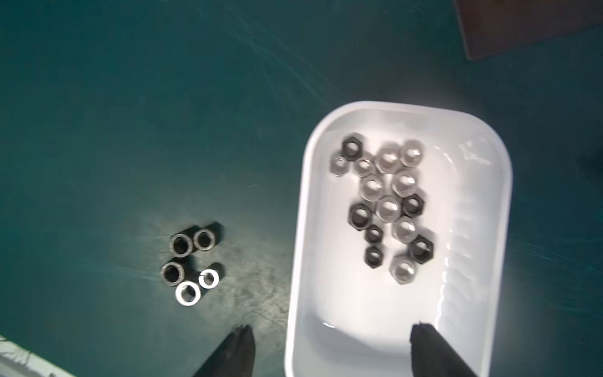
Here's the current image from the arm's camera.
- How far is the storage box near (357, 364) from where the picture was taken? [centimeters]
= 26.2
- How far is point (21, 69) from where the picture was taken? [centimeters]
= 30.0
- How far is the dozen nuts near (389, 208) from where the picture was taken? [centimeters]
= 26.4
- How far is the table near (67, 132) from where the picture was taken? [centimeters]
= 29.7
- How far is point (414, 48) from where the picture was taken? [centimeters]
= 26.8
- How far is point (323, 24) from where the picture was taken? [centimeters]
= 27.5
